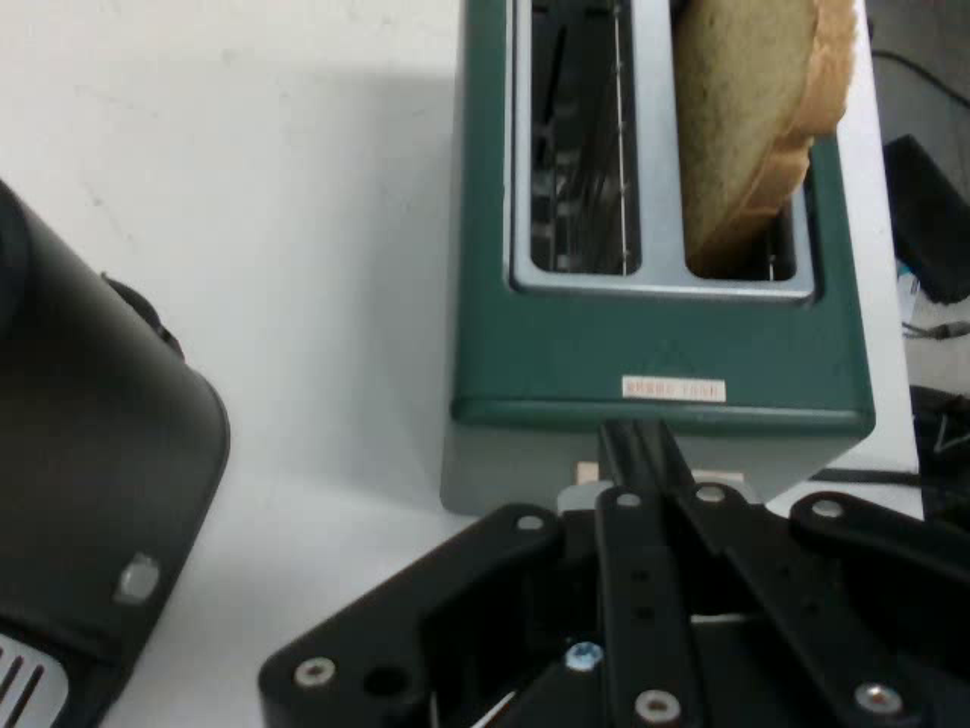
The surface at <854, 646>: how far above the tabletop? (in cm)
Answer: roughly 29.9 centimeters
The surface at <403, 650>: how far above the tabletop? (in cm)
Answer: roughly 28.6 centimeters
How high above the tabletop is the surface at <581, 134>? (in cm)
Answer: roughly 7.7 centimeters
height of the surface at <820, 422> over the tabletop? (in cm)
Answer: roughly 15.4 centimeters
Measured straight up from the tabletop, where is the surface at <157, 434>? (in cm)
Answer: roughly 8.2 centimeters
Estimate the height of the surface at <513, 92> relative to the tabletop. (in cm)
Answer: roughly 15.4 centimeters
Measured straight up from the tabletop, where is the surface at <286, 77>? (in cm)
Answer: roughly 0.0 centimeters
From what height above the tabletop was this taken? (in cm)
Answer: roughly 40.3 centimeters
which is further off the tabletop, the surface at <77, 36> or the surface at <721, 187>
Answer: the surface at <721, 187>
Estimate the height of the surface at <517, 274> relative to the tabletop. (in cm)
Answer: roughly 15.9 centimeters
